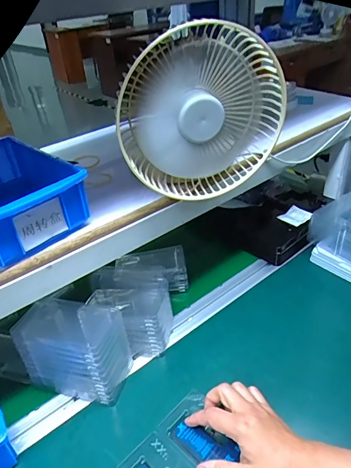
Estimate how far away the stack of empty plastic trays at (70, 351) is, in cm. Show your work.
Opposite edges: (16, 348), (129, 348)
True size ≈ 16.0 cm
Size in the image = 129 − 16 = 113 px
Focal length ≈ 360 px
Depth = focal length × true size ÷ size in the image = 360 × 16.0 ÷ 113 = 51.0 cm
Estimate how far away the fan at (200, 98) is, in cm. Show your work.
Opposite edges: (200, 19), (200, 200)
True size ≈ 21.9 cm
Size in the image = 200 − 19 = 181 px
Depth = focal length × true size ÷ size in the image = 360 × 21.9 ÷ 181 = 43.6 cm
